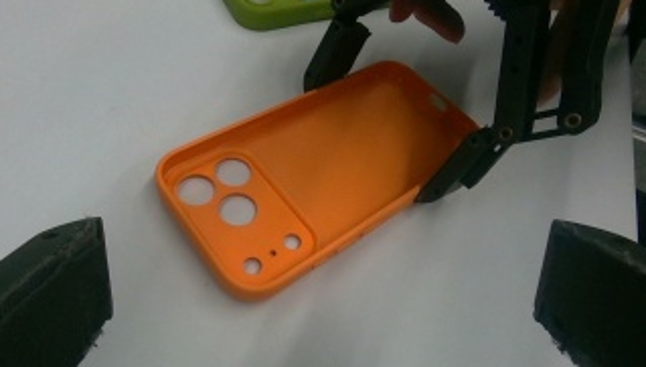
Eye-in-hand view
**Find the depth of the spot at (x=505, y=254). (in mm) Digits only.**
205

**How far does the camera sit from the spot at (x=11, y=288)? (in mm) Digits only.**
57

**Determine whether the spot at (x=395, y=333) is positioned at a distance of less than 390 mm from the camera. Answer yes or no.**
Yes.

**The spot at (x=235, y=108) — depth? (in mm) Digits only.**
224

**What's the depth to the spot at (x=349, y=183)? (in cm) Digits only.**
20.7

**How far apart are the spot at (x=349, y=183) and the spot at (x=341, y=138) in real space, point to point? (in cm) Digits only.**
2.7

